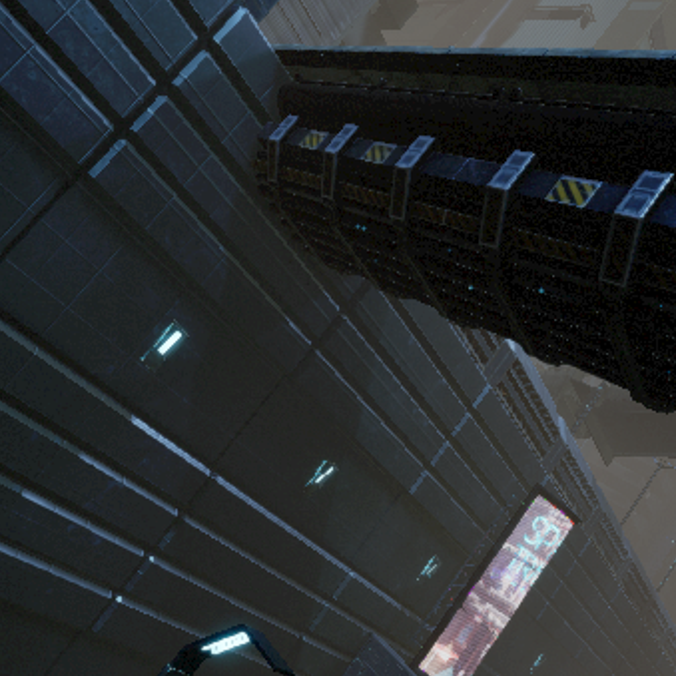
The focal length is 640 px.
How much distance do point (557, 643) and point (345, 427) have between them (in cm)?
1917

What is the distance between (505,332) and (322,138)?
3702mm

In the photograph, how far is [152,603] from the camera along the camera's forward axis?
12.6m

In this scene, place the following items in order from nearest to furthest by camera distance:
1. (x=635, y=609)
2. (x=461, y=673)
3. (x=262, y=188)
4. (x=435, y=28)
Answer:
(x=262, y=188) < (x=461, y=673) < (x=635, y=609) < (x=435, y=28)

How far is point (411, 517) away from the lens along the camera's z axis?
1822 cm

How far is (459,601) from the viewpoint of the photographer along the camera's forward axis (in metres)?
20.4

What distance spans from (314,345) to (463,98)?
656 cm

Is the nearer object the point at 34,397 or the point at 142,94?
the point at 142,94

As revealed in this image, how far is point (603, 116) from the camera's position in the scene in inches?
263

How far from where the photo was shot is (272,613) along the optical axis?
1567cm

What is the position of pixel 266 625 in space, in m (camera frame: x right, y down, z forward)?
(-1.76, 6.48, 15.30)

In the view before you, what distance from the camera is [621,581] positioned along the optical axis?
32781mm

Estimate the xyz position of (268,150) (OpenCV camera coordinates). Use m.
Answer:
(-1.12, -2.96, 9.74)

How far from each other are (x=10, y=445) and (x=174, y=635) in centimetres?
617

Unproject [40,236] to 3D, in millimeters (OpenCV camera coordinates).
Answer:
(-4309, -1467, 8582)

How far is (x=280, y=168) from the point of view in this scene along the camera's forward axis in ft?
32.0

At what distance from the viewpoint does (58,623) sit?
452 inches

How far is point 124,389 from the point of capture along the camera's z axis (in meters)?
10.6

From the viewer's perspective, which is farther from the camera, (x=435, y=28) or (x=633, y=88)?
(x=435, y=28)

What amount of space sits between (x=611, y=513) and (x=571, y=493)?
5671mm

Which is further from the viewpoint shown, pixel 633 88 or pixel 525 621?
pixel 525 621

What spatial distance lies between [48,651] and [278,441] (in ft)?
18.8

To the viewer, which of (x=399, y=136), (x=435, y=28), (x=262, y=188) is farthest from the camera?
(x=435, y=28)
